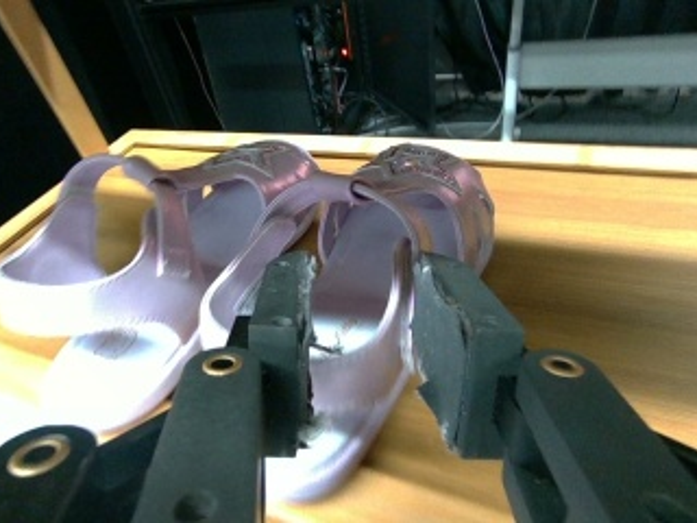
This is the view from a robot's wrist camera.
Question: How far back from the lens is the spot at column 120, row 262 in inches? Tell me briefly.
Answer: Roughly 10.0 inches.

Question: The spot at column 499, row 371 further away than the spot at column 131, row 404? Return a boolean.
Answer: false

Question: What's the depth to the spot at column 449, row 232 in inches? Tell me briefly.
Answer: About 7.2 inches.

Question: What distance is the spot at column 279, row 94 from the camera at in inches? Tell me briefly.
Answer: 61.8 inches or so.

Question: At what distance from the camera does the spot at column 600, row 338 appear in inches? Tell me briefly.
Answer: 7.0 inches.

